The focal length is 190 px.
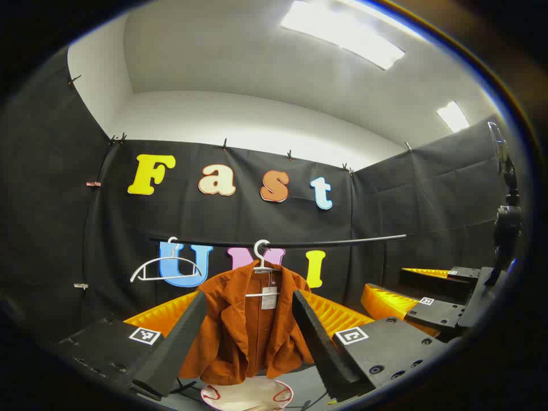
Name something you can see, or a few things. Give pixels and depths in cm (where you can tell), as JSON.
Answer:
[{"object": "paper tag", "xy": [268, 300], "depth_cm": 50.8}, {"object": "orange-brown jacket", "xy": [245, 331], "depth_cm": 39.9}, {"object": "empty white hanger", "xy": [165, 268]}, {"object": "black rail", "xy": [313, 244], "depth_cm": 48.9}, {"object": "white hamper", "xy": [250, 395]}]

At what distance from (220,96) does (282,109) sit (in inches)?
31.29

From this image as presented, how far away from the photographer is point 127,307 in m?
0.655

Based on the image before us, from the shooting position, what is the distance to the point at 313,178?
1.343 m

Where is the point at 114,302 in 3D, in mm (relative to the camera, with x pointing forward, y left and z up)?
(628, 938, -680)

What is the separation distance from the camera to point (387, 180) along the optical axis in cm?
113.6

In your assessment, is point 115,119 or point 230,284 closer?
point 230,284

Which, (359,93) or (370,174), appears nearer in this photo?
(370,174)

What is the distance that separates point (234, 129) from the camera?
166.8cm

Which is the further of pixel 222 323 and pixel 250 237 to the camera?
pixel 250 237

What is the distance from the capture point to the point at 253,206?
113.7 centimetres

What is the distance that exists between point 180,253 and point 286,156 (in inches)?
42.32

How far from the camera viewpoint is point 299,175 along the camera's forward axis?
1322mm

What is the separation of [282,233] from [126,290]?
42.17 inches

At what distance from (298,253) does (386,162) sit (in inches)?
40.18

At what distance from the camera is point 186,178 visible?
1048 mm

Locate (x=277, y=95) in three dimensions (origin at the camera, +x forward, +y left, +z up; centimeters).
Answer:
(198.4, -9.7, 163.1)

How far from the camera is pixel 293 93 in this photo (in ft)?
6.384
